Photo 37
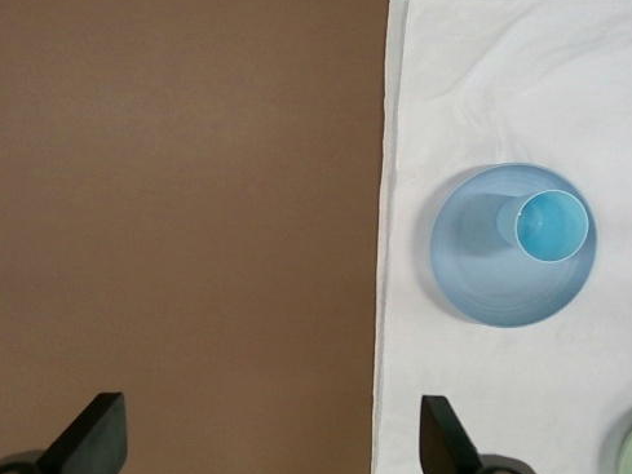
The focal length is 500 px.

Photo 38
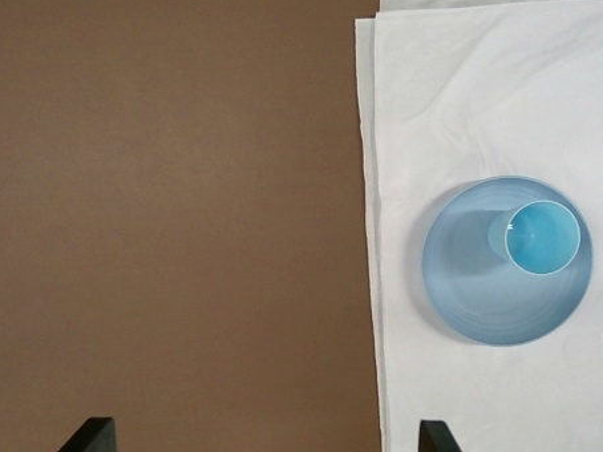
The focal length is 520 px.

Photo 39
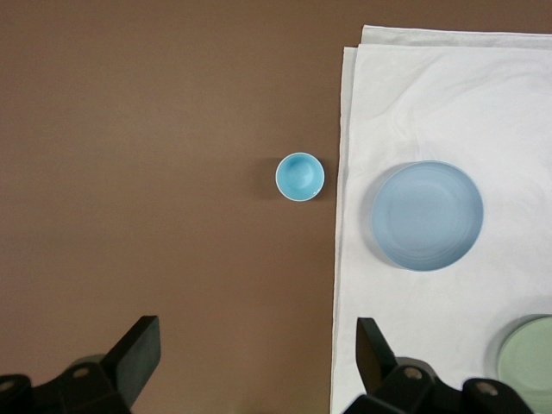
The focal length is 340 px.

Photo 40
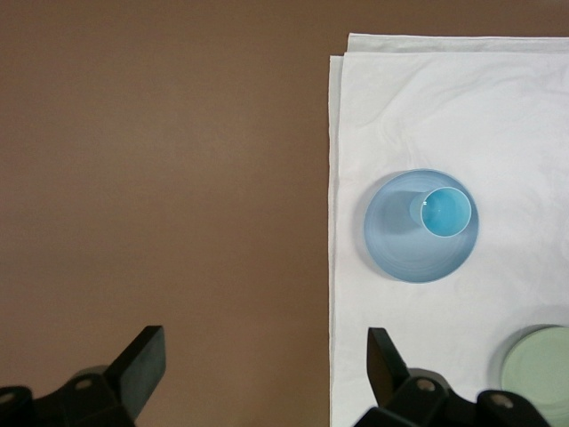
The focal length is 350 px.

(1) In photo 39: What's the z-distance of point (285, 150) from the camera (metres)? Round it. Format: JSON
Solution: {"estimate_m": 0.60}
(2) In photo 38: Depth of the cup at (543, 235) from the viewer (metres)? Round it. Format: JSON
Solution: {"estimate_m": 0.57}
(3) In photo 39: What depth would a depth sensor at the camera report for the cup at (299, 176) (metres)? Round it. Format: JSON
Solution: {"estimate_m": 0.59}
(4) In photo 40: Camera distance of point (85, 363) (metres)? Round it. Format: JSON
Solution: {"estimate_m": 0.67}
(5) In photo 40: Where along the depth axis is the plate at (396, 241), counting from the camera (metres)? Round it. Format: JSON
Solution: {"estimate_m": 0.61}
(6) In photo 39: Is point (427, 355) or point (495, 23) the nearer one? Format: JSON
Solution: {"estimate": "point (495, 23)"}
